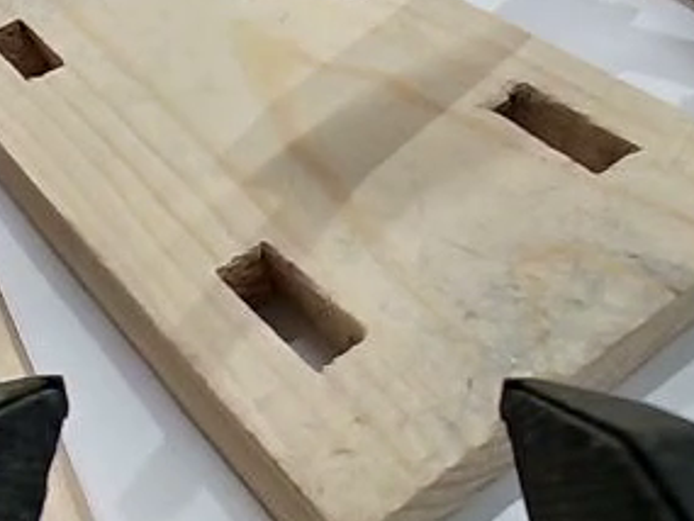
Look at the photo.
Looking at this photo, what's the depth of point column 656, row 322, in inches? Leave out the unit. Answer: 6.1
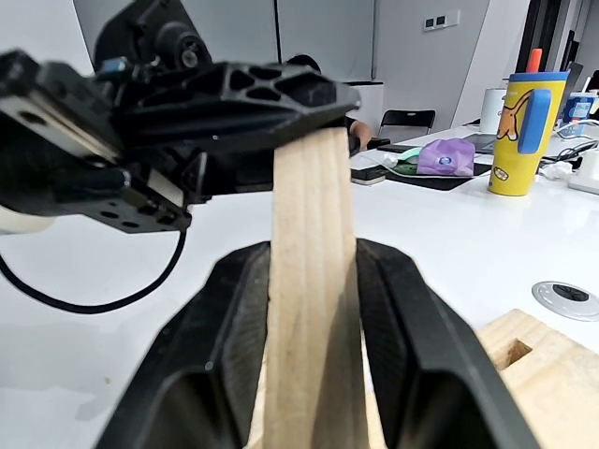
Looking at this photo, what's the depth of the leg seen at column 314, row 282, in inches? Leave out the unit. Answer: 3.5
